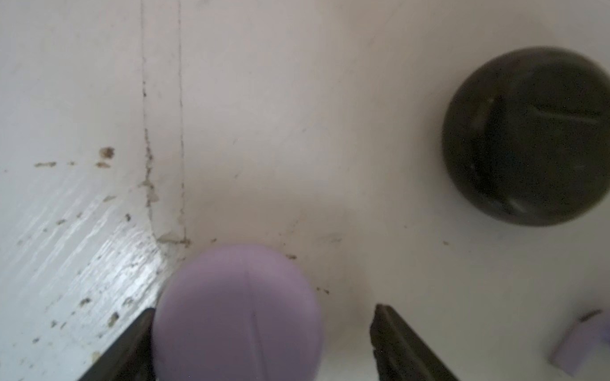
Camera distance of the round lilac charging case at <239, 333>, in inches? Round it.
~3 inches.
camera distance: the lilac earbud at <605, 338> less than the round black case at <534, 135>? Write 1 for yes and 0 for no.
0
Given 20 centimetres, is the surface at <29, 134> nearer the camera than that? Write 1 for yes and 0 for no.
1
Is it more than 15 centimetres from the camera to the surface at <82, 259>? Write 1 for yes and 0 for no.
0
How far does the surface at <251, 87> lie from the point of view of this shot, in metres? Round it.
~0.09 metres.
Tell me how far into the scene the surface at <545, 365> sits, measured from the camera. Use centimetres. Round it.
~12 centimetres.
